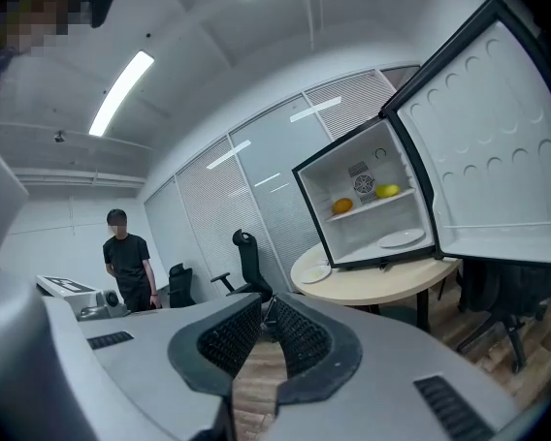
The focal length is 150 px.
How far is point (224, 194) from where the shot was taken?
1788 millimetres

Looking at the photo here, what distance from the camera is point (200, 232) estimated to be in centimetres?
191.8

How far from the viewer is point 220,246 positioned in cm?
184.9

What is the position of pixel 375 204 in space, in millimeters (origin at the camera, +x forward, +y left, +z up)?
(457, -349, 55)

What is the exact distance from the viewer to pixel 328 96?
4.562 ft

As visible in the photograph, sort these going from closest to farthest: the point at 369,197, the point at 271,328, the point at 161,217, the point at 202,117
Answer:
1. the point at 369,197
2. the point at 271,328
3. the point at 202,117
4. the point at 161,217

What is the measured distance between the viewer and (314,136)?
58.42 inches

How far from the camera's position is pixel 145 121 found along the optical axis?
1.726m

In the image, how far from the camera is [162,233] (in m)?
2.140

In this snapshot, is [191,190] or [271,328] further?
[191,190]

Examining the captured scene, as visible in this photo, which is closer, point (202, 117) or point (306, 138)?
point (306, 138)

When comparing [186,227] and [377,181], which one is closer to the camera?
[377,181]

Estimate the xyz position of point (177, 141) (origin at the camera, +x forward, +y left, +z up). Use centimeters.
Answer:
(194.5, 159.3, 131.7)

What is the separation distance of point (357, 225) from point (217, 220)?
5.398ft

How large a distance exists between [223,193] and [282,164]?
82.0 cm

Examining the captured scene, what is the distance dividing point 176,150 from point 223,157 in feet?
3.282

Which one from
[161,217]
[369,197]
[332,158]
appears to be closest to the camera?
[332,158]

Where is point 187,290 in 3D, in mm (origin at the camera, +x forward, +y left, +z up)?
(1743, 1229, -985)

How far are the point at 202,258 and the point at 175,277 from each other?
573 millimetres

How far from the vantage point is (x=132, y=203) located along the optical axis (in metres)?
2.078

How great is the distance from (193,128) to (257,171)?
1349 millimetres

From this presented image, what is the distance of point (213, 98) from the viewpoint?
5.697 feet

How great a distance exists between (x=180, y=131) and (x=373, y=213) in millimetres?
2770
